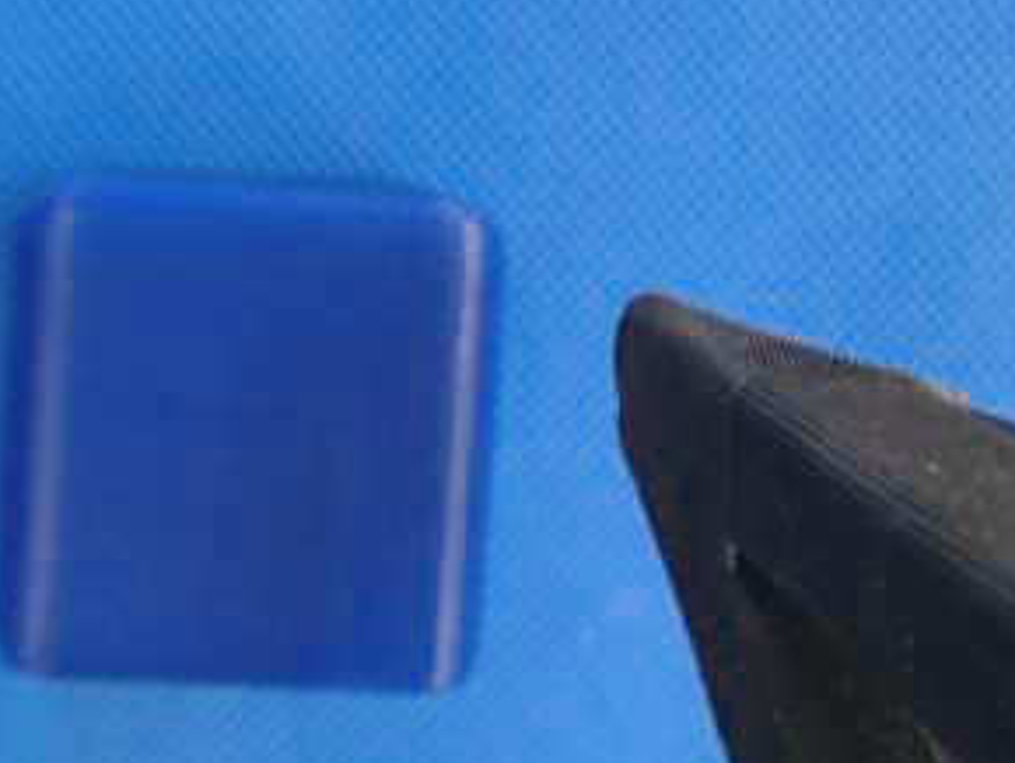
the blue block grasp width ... 1.5 inches
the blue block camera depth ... 6.9 inches
